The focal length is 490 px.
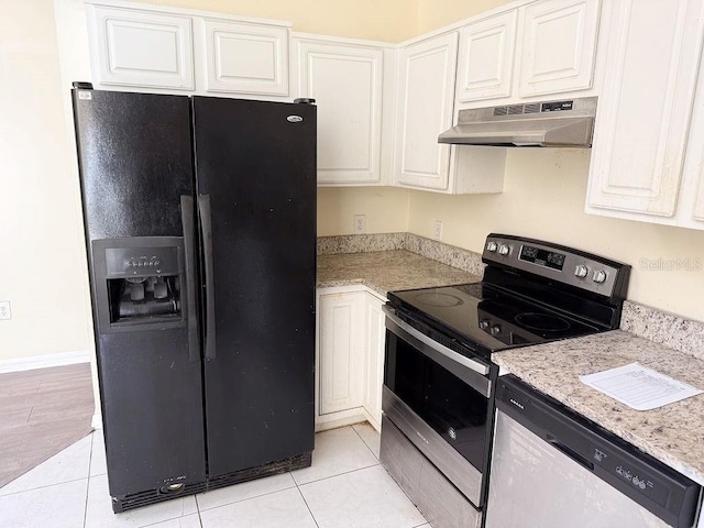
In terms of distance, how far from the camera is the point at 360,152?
256 centimetres

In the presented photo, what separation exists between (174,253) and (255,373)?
63 centimetres

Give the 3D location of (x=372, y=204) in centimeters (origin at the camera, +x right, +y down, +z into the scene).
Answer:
(13, -37, 301)

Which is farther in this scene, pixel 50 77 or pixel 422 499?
pixel 50 77

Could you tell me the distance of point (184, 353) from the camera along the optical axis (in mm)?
1952

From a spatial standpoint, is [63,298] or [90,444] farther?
[63,298]

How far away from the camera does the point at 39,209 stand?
3111mm

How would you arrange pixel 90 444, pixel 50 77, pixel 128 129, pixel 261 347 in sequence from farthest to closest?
pixel 50 77 → pixel 90 444 → pixel 261 347 → pixel 128 129

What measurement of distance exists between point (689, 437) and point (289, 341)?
1.46 m

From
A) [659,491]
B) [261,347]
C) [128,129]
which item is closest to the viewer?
[659,491]

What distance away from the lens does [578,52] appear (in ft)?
5.02

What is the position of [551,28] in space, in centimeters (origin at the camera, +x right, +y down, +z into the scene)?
(67, -79, 163)

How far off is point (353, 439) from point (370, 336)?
58cm

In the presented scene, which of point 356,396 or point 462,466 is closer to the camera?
point 462,466

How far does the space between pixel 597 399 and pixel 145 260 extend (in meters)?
1.55

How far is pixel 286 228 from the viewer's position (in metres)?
2.01

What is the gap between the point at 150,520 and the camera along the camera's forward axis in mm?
2010

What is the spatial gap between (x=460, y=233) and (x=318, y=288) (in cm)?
88

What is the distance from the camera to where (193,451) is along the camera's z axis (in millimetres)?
2062

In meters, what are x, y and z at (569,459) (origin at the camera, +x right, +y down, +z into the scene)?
(0.58, 0.52, 1.30)

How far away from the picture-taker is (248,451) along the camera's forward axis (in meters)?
2.17

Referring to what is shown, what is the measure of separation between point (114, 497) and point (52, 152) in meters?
2.17

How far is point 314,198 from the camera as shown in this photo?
204 cm
